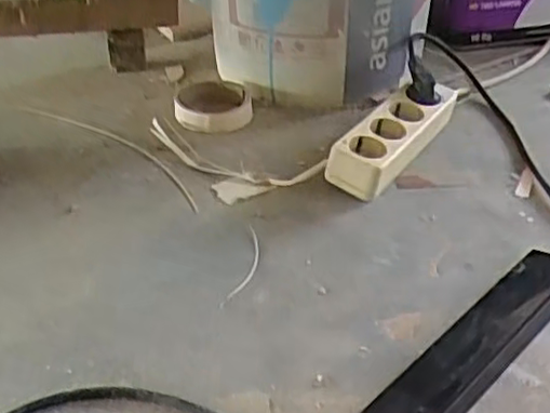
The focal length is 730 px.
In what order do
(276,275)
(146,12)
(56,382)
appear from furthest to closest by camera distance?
(146,12)
(276,275)
(56,382)

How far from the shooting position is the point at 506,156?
77.8cm

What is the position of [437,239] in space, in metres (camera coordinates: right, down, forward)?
(0.145, 0.029, 0.661)

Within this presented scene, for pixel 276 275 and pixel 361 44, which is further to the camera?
pixel 361 44

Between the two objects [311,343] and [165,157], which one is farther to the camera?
[165,157]

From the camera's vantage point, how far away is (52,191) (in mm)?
724

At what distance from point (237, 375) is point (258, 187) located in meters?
0.25

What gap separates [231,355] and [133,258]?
0.15 m

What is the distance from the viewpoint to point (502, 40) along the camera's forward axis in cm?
99.9

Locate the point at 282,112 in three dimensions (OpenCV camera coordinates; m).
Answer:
(0.009, -0.109, 0.858)

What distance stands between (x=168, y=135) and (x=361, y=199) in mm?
236

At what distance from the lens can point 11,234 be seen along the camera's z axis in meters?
0.67

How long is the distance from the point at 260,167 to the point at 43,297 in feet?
0.87

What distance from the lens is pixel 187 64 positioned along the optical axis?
1.01 metres

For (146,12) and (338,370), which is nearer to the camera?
(338,370)

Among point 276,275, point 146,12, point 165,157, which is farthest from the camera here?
point 146,12

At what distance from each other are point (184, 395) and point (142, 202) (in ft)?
0.83

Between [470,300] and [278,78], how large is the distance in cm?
38.5

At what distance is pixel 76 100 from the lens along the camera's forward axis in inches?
35.11

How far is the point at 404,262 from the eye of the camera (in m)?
0.63

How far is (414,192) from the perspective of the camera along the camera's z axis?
2.376 ft

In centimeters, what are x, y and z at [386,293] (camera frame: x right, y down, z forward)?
(9.1, 7.1, 60.1)

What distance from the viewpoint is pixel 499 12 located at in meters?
0.98
